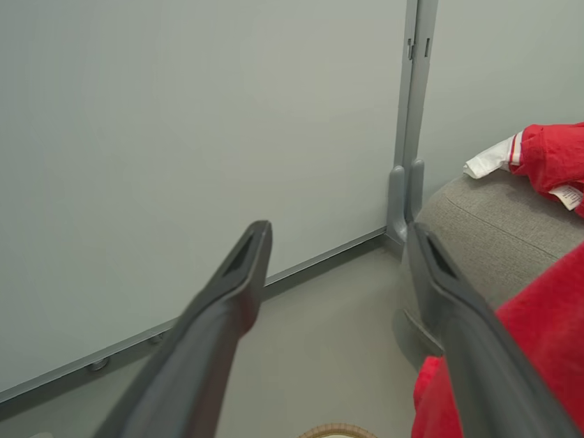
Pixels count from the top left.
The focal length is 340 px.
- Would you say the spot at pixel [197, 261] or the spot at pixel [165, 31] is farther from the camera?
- the spot at pixel [197, 261]
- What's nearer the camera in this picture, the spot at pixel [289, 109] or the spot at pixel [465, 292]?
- the spot at pixel [465, 292]
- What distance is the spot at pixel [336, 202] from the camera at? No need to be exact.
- roughly 71 centimeters
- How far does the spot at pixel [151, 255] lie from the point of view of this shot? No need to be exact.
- roughly 56 centimeters
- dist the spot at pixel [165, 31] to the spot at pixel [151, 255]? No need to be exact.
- roughly 32 centimeters
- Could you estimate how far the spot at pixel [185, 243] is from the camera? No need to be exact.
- roughly 58 centimeters
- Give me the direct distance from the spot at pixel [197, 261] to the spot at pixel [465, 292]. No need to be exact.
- roughly 57 centimeters
